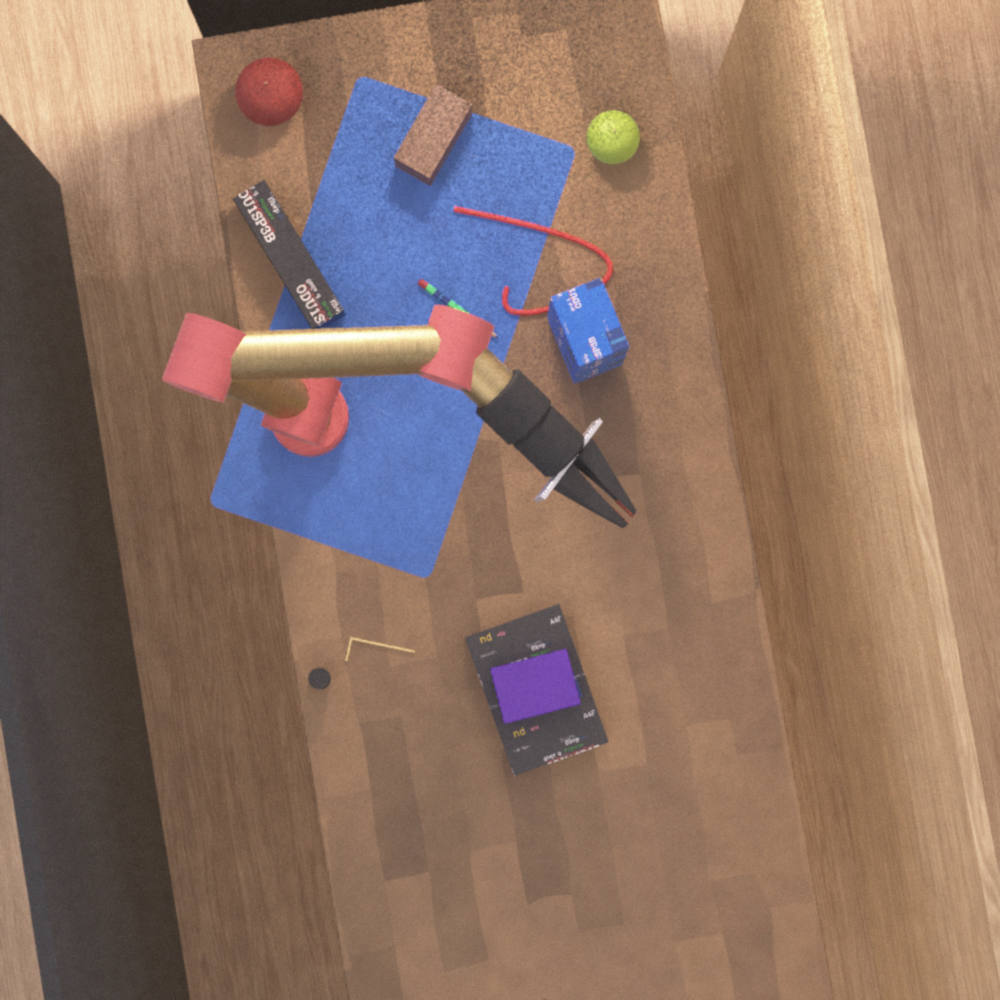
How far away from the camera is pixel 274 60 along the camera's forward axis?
10.798 feet

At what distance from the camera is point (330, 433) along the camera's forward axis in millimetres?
3285

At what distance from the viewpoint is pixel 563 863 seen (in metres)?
3.28

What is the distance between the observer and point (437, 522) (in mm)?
3312

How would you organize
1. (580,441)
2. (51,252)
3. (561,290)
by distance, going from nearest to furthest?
(580,441), (561,290), (51,252)

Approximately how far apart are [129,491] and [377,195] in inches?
36.02

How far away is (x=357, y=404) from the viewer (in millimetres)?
3322

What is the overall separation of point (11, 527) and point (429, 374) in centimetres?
52.5

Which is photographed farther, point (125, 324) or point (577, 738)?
point (125, 324)

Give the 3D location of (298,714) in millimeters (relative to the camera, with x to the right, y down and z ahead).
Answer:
(-304, 323, 4050)

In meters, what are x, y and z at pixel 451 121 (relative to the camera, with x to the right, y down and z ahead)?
(-0.059, -0.464, 3.293)

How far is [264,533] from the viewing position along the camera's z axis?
407.0 cm

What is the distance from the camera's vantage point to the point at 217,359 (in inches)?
116.80

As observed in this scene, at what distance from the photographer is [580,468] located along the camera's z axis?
10.284 ft

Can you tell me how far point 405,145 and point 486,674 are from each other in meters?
0.65

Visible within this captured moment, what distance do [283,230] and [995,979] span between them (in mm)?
1227

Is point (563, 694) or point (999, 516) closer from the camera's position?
point (563, 694)
